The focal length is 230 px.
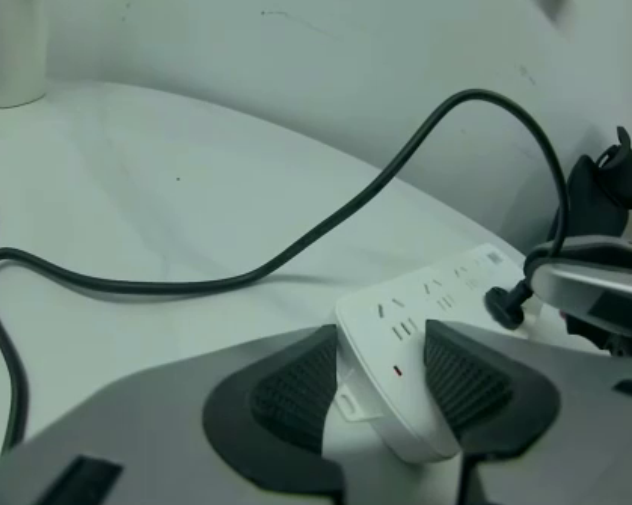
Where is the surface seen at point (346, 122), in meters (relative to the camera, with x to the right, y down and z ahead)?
(0.047, -0.241, 0.381)

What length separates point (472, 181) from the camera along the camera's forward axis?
0.43 m

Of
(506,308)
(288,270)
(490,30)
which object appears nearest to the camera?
(506,308)

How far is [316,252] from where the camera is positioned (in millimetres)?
190

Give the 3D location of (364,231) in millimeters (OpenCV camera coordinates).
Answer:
(48, -21, 228)

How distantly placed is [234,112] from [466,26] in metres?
0.46

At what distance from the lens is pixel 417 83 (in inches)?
12.35

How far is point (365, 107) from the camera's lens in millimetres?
358

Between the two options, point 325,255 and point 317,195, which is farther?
point 317,195

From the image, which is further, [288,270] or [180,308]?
[288,270]

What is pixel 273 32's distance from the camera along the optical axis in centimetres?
29.0

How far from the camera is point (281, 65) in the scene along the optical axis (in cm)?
32.6

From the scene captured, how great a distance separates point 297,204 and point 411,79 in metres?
0.33

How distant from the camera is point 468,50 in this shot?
0.827 ft

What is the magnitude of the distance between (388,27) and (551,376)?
0.47 metres

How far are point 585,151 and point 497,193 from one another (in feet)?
1.18

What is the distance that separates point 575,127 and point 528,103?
21.1 centimetres

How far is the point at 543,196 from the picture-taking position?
43.4 centimetres

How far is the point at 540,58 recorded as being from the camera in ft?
0.70

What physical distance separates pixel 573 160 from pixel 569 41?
34.7cm

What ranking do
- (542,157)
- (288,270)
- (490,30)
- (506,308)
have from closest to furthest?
(506,308), (288,270), (490,30), (542,157)

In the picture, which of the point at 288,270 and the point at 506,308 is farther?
the point at 288,270

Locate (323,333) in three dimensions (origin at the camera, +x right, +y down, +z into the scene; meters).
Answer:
(0.002, 0.035, 0.099)
